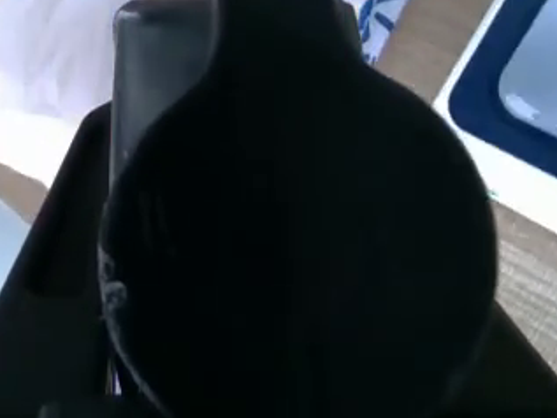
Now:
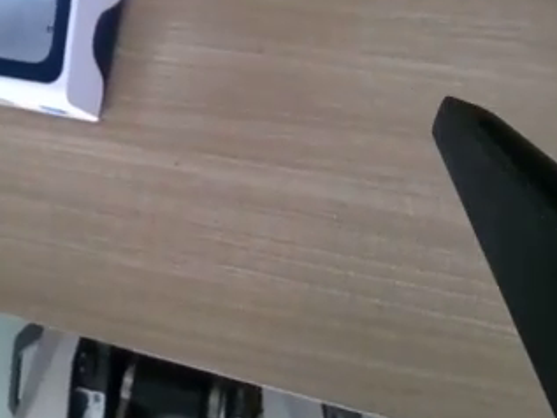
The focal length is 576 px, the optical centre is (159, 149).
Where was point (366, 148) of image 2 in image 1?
out of view
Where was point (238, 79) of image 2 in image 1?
out of view
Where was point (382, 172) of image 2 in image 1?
out of view
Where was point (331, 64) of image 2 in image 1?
out of view
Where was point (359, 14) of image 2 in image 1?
out of view
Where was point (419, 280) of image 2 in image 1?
out of view
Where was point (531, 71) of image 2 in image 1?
out of view
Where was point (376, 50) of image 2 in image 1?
out of view
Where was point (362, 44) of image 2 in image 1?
out of view
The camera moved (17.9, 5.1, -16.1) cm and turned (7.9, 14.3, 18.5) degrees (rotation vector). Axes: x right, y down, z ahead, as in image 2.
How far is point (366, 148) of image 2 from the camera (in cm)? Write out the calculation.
Same point in image 1: out of view, so can't triangulate
Estimated depth: about 32.2 cm
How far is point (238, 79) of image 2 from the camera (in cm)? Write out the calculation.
Same point in image 1: out of view, so can't triangulate
Estimated depth: about 35.1 cm
